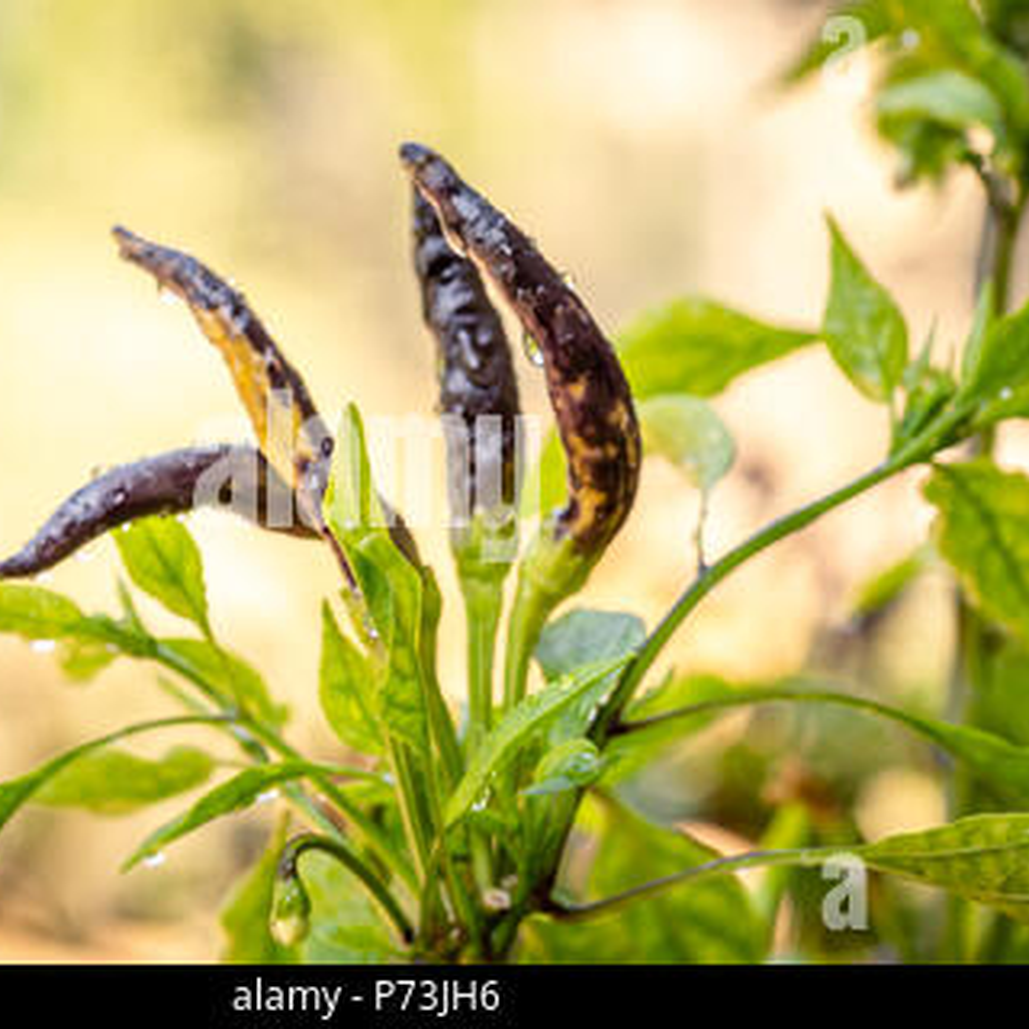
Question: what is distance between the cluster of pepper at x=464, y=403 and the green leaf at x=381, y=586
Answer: 1.3 in

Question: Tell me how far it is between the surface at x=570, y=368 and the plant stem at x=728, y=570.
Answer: 1.5 in

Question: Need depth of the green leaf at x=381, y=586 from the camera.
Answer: 8.2 in

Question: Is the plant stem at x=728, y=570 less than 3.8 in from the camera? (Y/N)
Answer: N

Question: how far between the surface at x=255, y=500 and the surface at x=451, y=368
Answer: 1.1 in

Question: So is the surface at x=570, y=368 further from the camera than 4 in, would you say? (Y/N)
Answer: Y

